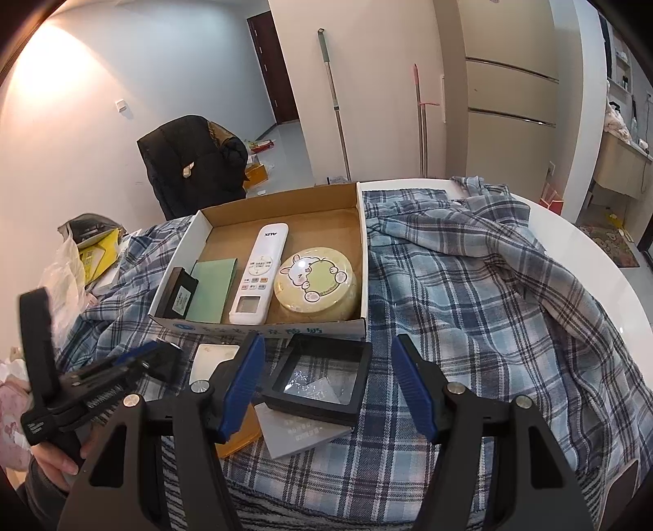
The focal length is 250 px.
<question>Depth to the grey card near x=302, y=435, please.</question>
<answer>Close to 15.1 centimetres.</answer>
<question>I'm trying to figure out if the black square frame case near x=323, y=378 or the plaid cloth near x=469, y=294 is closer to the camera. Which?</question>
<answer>The black square frame case is nearer.</answer>
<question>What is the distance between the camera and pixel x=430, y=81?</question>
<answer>The depth is 106.6 centimetres.</answer>
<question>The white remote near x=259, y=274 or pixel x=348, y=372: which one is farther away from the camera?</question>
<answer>Looks like the white remote near x=259, y=274.</answer>
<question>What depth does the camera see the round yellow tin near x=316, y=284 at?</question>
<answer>Maybe 20.4 centimetres.</answer>
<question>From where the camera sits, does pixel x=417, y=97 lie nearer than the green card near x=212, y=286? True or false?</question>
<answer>False</answer>
